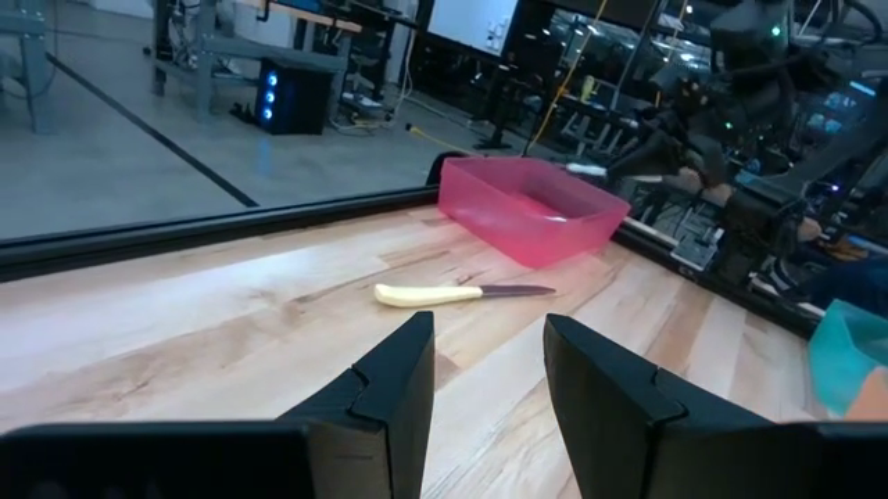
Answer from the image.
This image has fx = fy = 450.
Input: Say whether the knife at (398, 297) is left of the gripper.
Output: yes
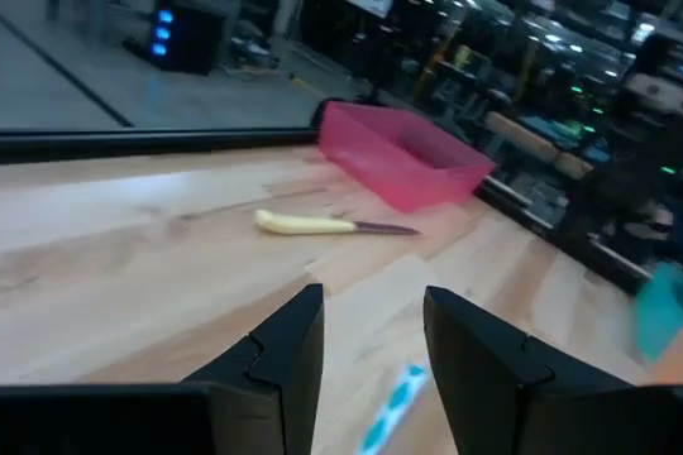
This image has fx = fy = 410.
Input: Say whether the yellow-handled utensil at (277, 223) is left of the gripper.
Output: yes
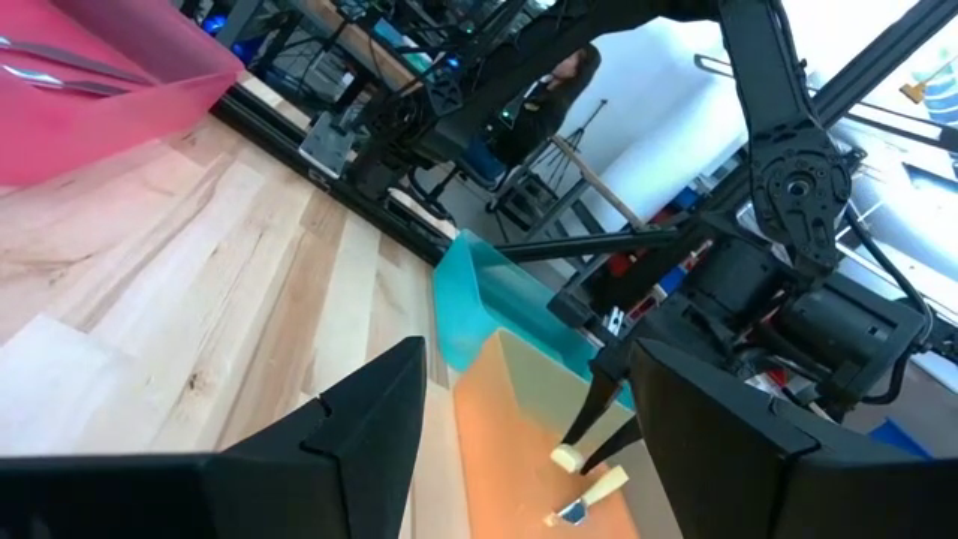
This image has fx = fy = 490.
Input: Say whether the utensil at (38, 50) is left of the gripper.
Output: yes
